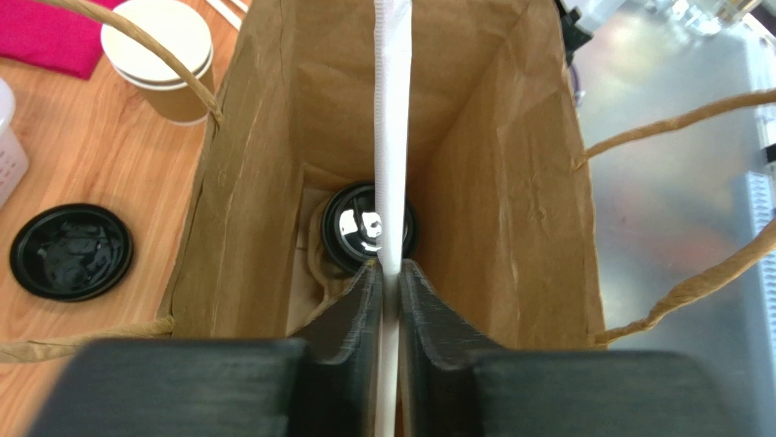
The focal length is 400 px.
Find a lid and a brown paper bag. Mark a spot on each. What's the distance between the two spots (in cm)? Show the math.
Lid: pixel (71, 247), depth ≈ 36.2 cm
Brown paper bag: pixel (497, 169), depth ≈ 24.5 cm
Gap across the image ≈ 36.9 cm
Depth gap = 36.2 - 24.5 = 11.7 cm
Total distance = √(gap across the image² + depth gap²) = √(36.9² + 11.7²) = 38.7 cm
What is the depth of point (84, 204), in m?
0.37
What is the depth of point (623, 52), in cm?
63.3
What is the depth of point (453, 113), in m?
0.31
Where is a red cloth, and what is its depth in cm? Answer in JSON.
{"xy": [50, 37], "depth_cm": 41.9}
